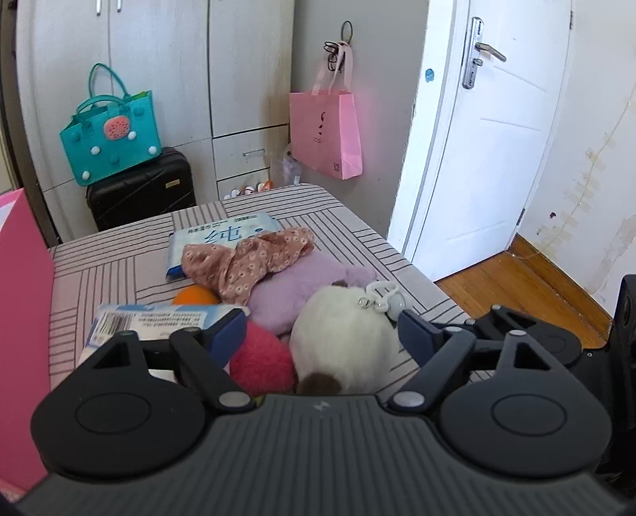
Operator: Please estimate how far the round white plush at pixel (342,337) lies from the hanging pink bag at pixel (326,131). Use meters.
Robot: Best guess: 0.815 meters.
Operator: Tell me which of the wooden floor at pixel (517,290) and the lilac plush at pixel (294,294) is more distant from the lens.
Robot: I'd go with the wooden floor.
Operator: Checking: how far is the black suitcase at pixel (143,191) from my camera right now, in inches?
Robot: Its depth is about 30.1 inches.
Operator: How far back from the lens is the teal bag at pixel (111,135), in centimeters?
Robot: About 63.0 centimeters.
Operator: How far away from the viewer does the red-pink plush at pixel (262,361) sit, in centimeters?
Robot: 17.8 centimeters.
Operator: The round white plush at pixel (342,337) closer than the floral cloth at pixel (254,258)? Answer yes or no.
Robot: Yes.
